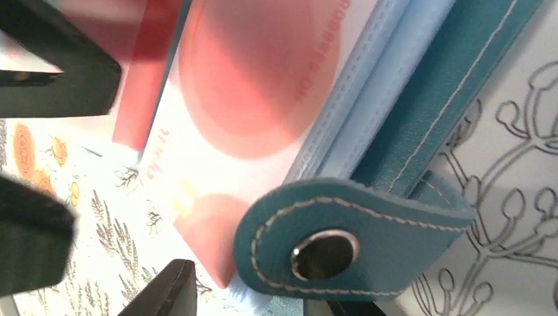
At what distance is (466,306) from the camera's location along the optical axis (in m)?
0.081

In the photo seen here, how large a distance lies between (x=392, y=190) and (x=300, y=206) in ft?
0.102

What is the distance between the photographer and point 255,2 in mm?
87

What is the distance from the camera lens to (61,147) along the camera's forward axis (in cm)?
19.1

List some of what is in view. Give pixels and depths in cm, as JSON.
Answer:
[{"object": "teal strap", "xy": [347, 234], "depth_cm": 6.0}, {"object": "card holder", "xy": [476, 30], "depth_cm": 7.1}, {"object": "pale card", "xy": [260, 56], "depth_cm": 8.7}]

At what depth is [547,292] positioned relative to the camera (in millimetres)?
72

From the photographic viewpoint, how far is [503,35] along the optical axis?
0.070 m

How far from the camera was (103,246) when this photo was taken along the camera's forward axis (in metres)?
0.173

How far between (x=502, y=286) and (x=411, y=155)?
0.031m

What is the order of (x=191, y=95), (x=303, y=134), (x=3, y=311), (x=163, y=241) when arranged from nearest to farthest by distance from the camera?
(x=303, y=134) → (x=191, y=95) → (x=163, y=241) → (x=3, y=311)

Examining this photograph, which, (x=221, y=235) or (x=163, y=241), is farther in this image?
(x=163, y=241)

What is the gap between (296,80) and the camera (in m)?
0.081

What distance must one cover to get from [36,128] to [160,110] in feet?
0.475

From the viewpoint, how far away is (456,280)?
0.081 meters

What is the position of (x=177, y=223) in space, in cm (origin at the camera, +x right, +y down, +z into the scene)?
(-3.1, 2.0, 11.2)

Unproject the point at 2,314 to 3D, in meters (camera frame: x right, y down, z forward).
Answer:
(-0.223, 0.126, 0.282)

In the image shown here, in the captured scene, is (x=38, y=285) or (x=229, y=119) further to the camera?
(x=229, y=119)

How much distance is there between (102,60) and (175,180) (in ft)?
0.132
